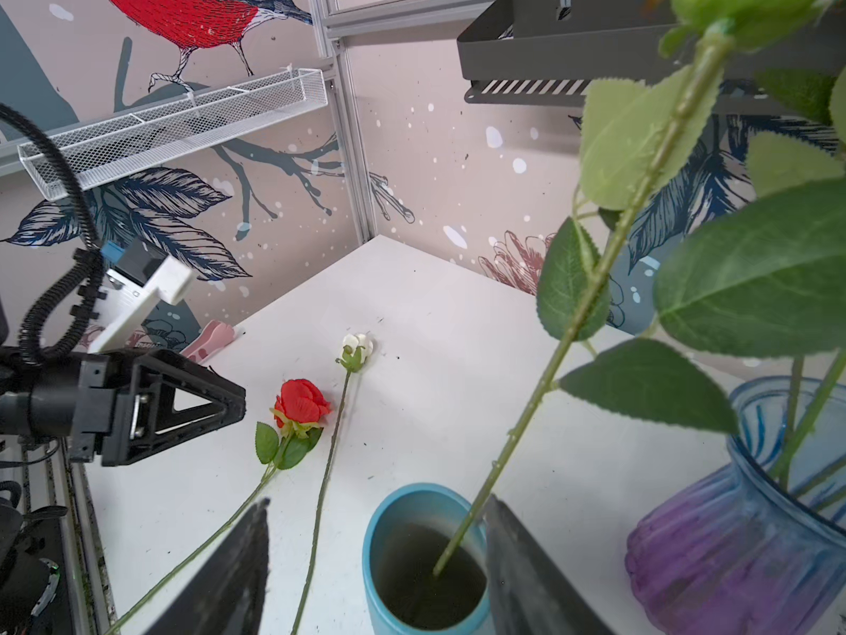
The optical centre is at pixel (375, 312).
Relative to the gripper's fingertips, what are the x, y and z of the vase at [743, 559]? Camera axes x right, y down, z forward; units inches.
(9.2, 3.8, 5.2)
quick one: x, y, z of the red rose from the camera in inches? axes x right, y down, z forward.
(-4.0, 4.6, 19.3)
